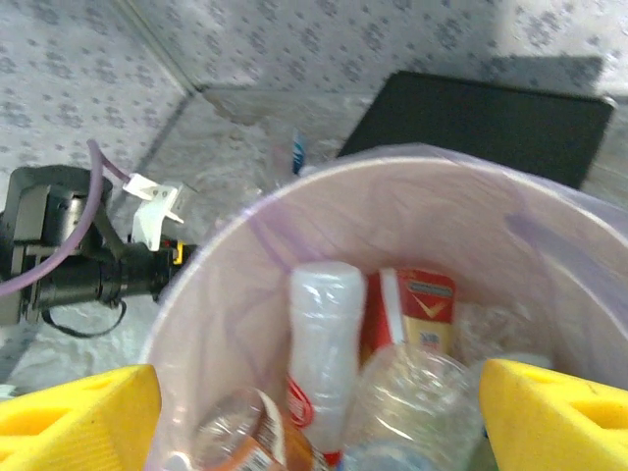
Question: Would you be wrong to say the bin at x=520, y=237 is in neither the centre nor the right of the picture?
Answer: yes

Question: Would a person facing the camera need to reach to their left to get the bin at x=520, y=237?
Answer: yes

